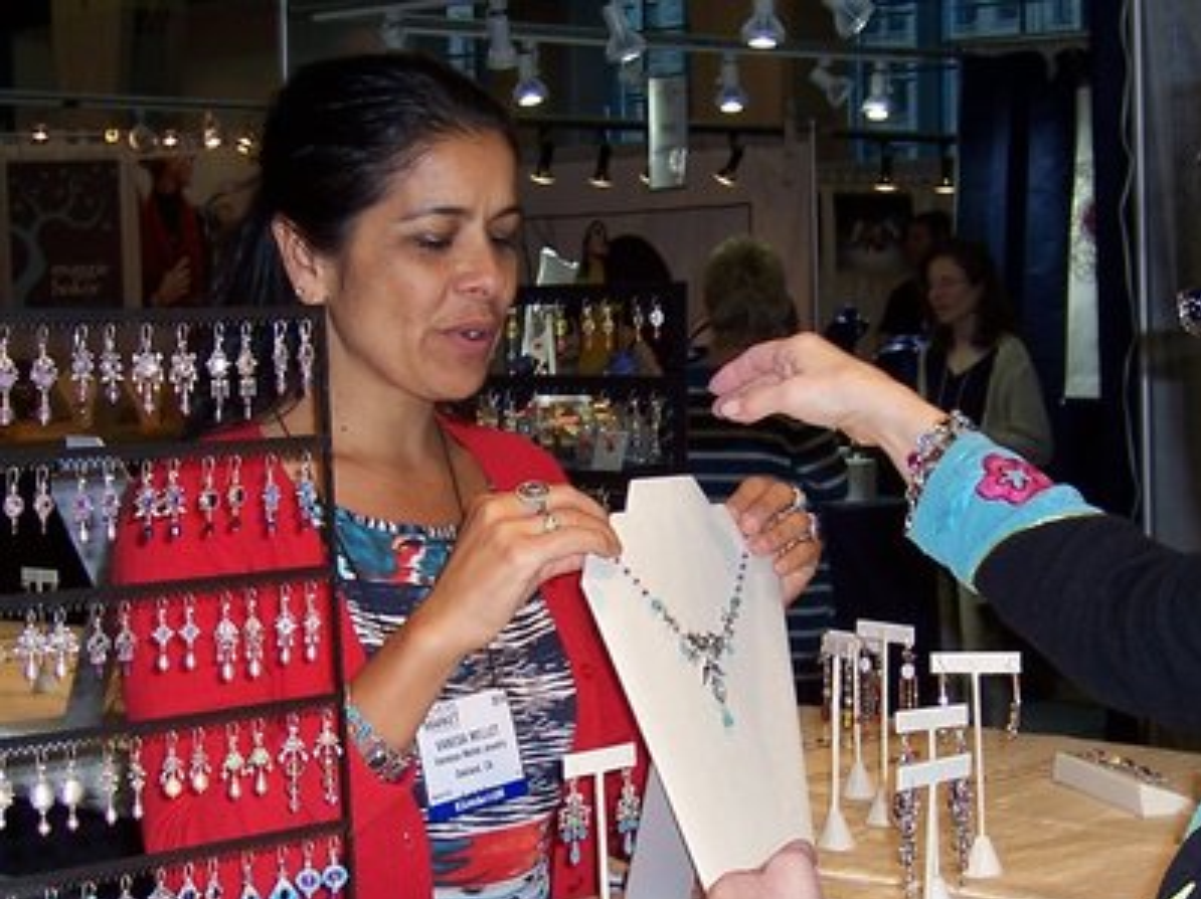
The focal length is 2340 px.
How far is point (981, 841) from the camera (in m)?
2.19
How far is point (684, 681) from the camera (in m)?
1.90
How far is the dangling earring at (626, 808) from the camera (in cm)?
223.6
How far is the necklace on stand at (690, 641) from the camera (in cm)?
189.9
